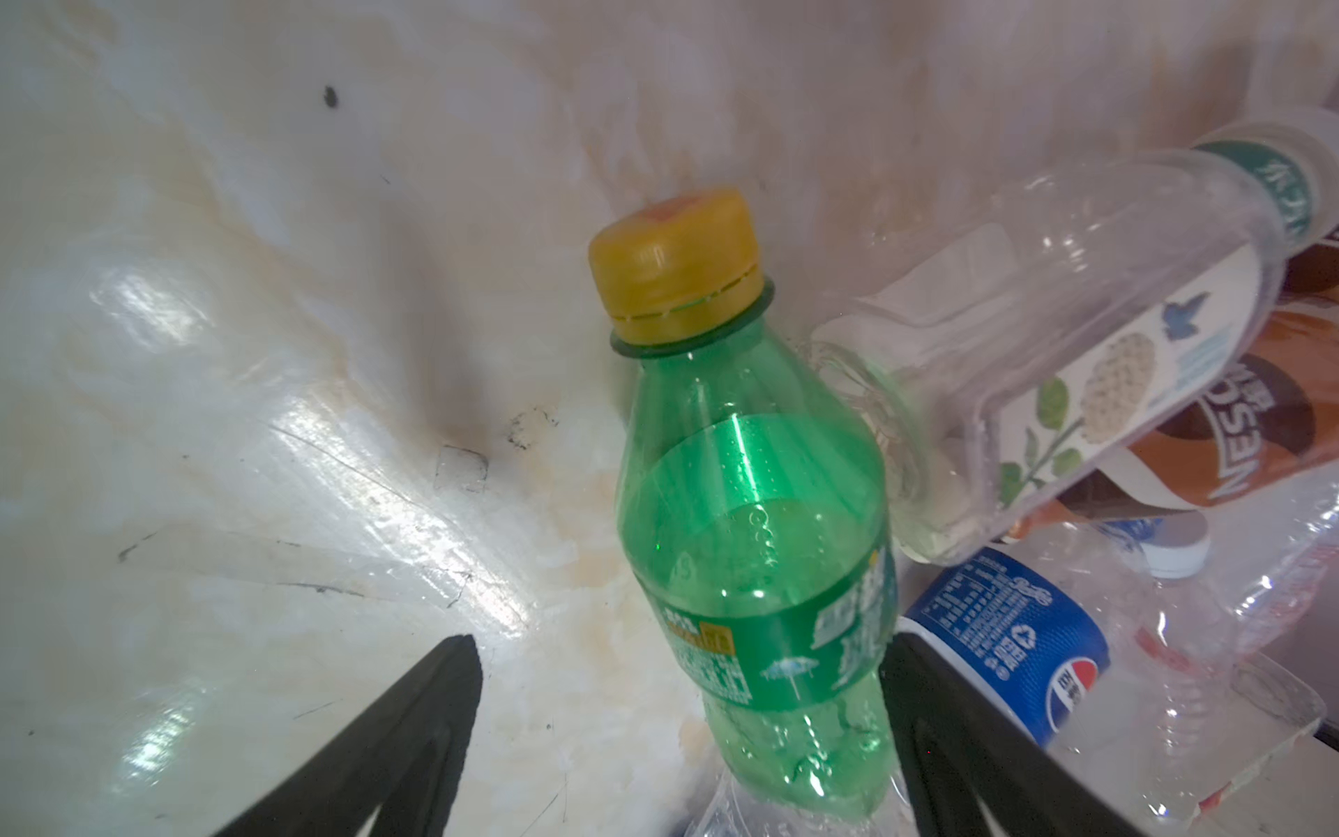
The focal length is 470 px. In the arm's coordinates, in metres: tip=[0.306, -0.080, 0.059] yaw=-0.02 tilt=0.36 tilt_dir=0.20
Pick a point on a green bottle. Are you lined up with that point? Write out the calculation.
Green bottle: at (750, 486)
Where the gripper would land: (661, 641)
Offset right in the image ≈ 0.016 m
Offset up in the image ≈ 0.036 m
Image right, in the arm's axes = (cos(yaw), sin(yaw)) = (cos(-0.02), sin(-0.02)) = (1.000, -0.020)
Image up, in the arm's axes = (-sin(yaw), cos(yaw)) = (0.020, 1.000)
Move = offset right × image right + offset up × image up = 0.016 × (1.000, -0.020) + 0.036 × (0.020, 1.000) = (0.017, 0.036) m
Goal = tip + move = (0.306, -0.080) + (0.017, 0.036) = (0.323, -0.044) m
Distance to move = √(0.017² + 0.036²) = 0.040 m
Lined up (within 0.02 m)? 0.040 ≥ 0.02, so no
